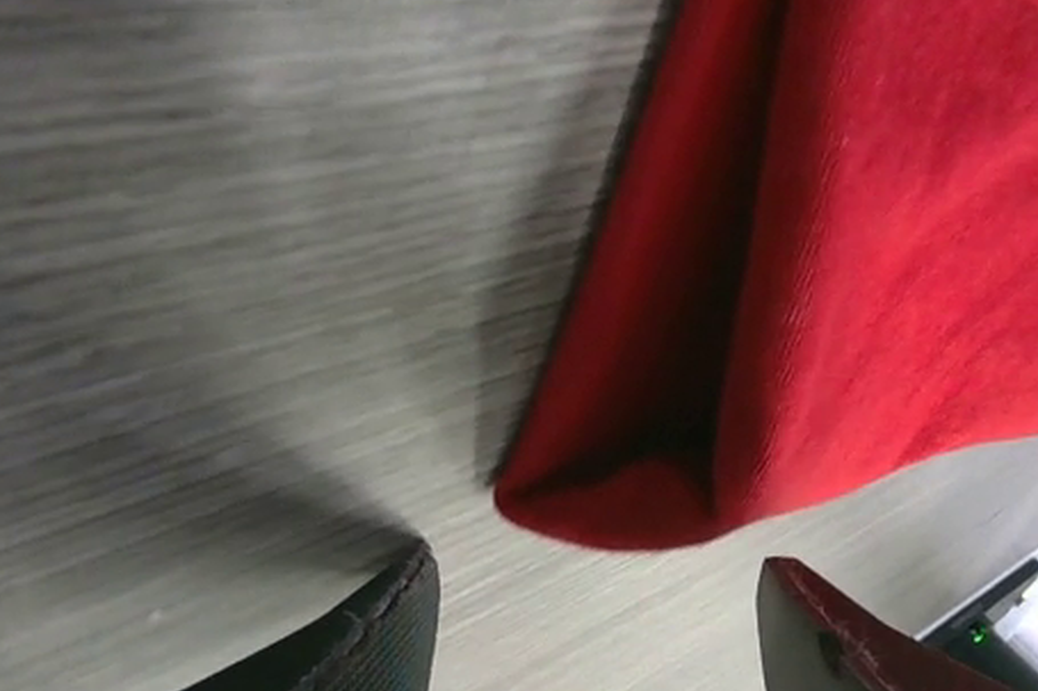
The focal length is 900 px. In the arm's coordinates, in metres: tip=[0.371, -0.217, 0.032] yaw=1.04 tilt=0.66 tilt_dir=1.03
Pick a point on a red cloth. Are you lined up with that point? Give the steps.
Red cloth: at (952, 151)
Spot straight below the gripper: (602, 557)
Error right in the image ≈ 0.064 m
Error up in the image ≈ 0.053 m
Image right, in the arm's axes = (cos(yaw), sin(yaw)) = (cos(1.04), sin(1.04)) = (0.506, 0.862)
Image up, in the arm's axes = (-sin(yaw), cos(yaw)) = (-0.862, 0.506)
Move = error right * image right + error up * image up = 0.064 * (0.506, 0.862) + 0.053 * (-0.862, 0.506) = (-0.013, 0.082) m
Goal = tip + move = (0.371, -0.217) + (-0.013, 0.082) = (0.358, -0.135) m
Distance to move = sqrt((-0.013)^2 + 0.082^2) = 0.083 m
Lined up (within 0.02 m)? 0.083 >= 0.02, so no
